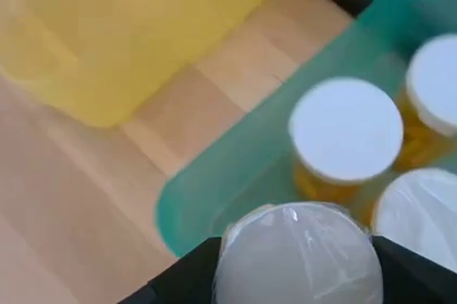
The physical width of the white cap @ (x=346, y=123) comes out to 4.6 centimetres.
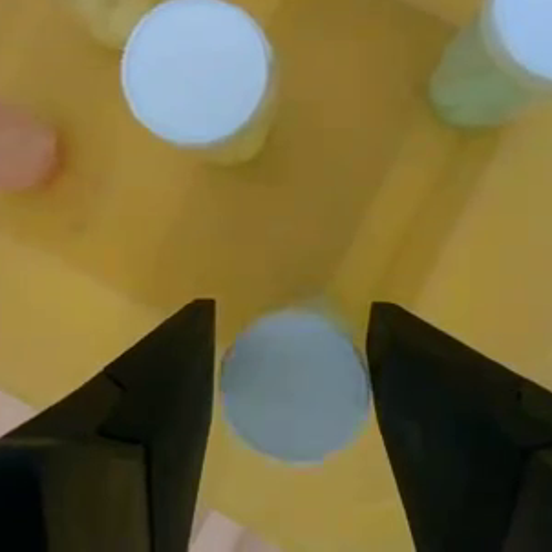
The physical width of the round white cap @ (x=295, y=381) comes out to 2.6 centimetres.
